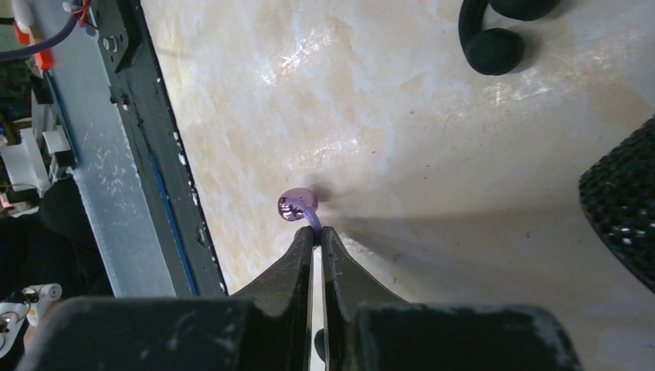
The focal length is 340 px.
Find the real distance, not the image one, between the purple earbud at pixel [297, 207] and the table at pixel [433, 154]. In centimeters, please. Format: JSON
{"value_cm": 6.5}
How much more remote from the camera is the spot at [334, 100] than the black earbud at pixel [494, 39], in centimeters? Format: JSON
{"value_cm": 5.4}
The purple earbud at pixel [297, 207] — depth, in centimeters? Format: JSON
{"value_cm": 14.9}
Under 50 centimeters from the camera, the spot at [276, 195]? Format: JSON
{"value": true}
Quick one: depth of the spot at [460, 126], in centimeters? Format: JSON
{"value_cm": 10.2}
